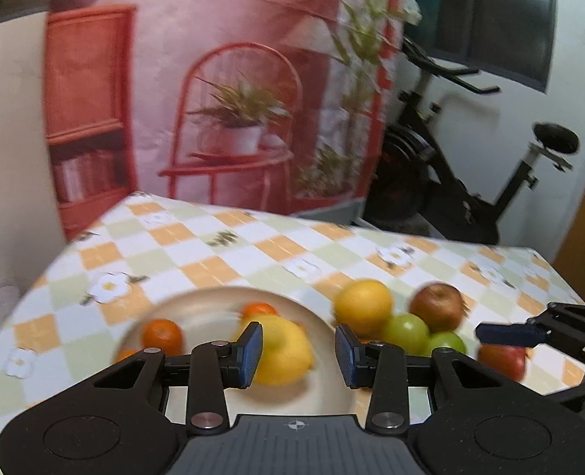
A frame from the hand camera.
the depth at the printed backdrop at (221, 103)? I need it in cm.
75.5 centimeters
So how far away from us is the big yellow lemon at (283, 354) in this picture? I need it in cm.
20.8 centimeters
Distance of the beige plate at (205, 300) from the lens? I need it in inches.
11.1 inches
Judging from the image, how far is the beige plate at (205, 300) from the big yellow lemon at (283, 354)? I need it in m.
0.110 meters
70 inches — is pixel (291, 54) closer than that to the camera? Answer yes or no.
yes
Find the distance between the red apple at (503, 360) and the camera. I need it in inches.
8.5 inches
